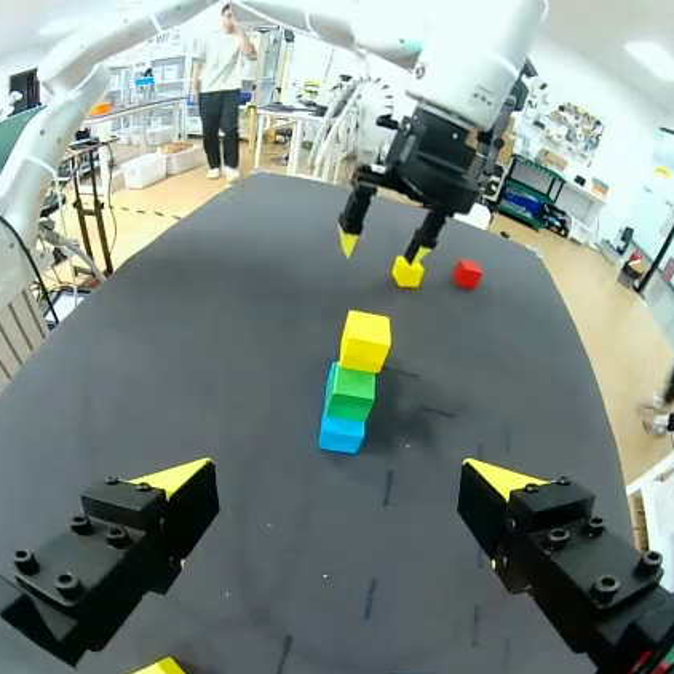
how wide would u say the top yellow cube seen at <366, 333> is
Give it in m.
0.033 meters
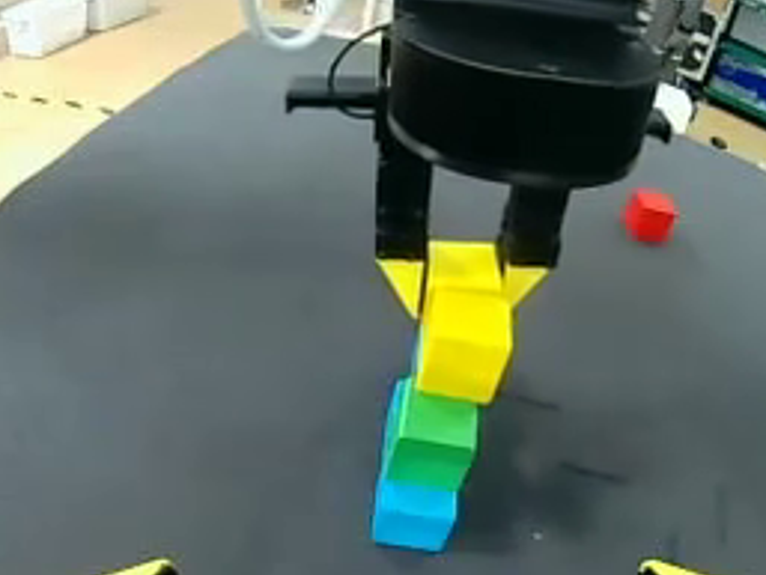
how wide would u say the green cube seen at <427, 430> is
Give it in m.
0.032 meters
